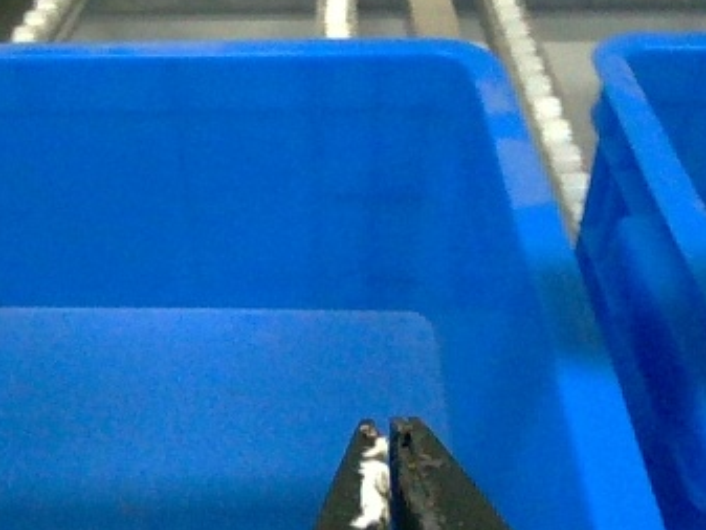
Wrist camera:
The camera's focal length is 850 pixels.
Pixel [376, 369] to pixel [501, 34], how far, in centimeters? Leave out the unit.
49.5
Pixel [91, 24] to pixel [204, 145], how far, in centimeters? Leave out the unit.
59.9
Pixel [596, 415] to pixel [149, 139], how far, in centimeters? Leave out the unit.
25.8
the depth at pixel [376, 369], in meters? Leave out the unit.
0.437
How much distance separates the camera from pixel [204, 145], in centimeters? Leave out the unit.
39.8
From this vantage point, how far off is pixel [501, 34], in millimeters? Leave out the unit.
825
